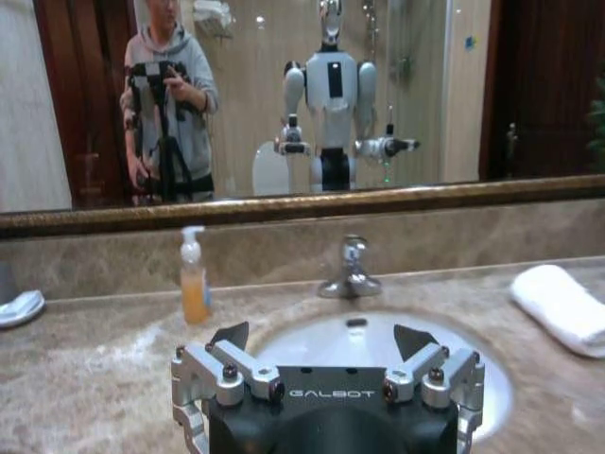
* **depth reading for pixel (444, 212) (centimeters):** 65.4
* **spatial distance the towel at pixel (562, 305) to pixel (147, 55) (centimeters):** 123.4
* **foreground pick, pixel (3, 199) vs pixel (492, 223):** pixel (492, 223)
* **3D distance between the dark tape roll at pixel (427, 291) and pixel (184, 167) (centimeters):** not in this picture
